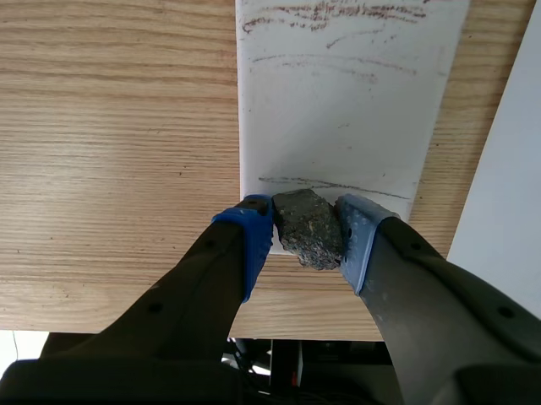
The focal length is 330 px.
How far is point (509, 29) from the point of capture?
0.324ft

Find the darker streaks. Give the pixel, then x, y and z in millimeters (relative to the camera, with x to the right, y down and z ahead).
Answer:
(337, 13), at (17, -51, 85)

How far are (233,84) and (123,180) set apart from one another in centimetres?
5.5

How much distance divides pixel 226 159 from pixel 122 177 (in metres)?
0.04

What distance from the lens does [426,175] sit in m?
0.12

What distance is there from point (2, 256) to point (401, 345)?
6.45 inches

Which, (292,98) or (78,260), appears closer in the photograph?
(292,98)

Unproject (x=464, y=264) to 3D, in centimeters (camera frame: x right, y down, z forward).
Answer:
(8.4, 2.5, 14.5)

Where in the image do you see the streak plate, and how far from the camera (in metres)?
[337,110], 0.099 metres

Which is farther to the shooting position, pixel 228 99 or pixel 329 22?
pixel 228 99

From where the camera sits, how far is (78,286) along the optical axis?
0.15 meters

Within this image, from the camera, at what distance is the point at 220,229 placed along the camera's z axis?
0.11 m

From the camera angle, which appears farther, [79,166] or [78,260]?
[78,260]

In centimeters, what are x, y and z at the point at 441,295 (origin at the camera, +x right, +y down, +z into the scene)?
(4.1, 2.1, 8.0)

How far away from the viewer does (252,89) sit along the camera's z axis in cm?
9.7

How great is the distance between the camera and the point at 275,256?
144mm

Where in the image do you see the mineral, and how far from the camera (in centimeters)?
(309, 230), 12.0 centimeters

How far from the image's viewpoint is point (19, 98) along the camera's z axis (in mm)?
109

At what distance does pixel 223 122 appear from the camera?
11.3 centimetres
